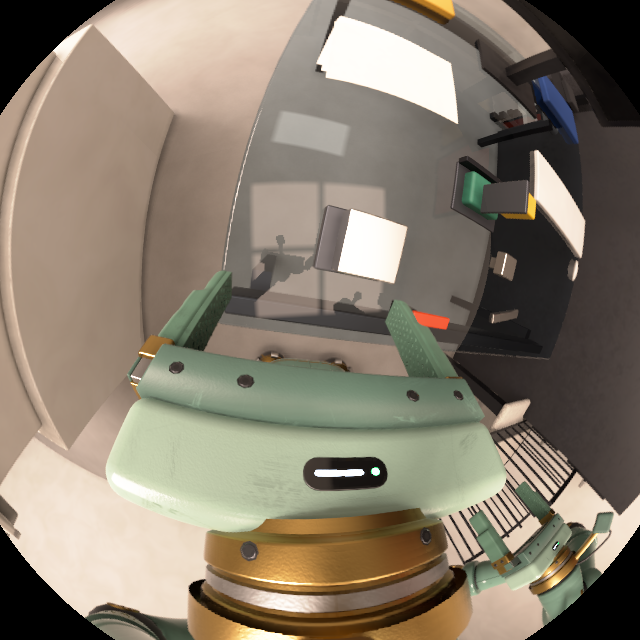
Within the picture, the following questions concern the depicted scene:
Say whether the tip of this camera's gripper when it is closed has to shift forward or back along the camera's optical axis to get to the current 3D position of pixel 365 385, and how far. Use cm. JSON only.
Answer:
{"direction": "back", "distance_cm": 8.6}

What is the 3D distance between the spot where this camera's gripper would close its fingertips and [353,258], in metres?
0.17

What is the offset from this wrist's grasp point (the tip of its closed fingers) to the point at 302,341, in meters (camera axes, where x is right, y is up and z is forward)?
(-0.088, -0.128, 1.049)

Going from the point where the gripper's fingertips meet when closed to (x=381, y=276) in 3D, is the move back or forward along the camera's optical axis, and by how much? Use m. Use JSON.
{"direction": "forward", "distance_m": 0.160}

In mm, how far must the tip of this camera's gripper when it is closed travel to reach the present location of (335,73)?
422

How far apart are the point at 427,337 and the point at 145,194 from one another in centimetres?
125.2

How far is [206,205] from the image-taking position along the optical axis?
0.89 meters

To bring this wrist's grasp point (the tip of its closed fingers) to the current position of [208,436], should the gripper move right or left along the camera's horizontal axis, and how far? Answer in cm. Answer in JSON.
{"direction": "left", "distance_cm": 2.0}

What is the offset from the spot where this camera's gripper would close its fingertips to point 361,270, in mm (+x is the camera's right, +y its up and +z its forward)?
(61, 53, 152)

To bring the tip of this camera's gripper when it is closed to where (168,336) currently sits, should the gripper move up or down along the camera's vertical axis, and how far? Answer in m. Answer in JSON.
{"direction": "down", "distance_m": 0.022}

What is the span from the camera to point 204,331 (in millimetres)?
100

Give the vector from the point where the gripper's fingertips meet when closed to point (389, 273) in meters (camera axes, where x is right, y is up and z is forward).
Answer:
(0.103, 0.051, 0.160)

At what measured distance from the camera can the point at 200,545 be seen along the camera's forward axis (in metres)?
1.29

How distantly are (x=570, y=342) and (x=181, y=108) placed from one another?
87.94 inches

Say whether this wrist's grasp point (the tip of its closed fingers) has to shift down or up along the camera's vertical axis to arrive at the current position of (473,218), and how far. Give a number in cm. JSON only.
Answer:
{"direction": "up", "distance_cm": 19.2}

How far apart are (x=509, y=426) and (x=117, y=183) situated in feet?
6.65

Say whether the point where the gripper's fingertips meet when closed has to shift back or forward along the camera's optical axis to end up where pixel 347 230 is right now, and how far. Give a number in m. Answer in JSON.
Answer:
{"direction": "forward", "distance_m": 0.131}

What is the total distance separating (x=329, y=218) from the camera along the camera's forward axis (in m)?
0.31

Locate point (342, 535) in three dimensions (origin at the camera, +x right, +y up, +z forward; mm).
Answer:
(4, -36, 26)

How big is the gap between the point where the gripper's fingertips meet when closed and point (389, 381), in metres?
0.09
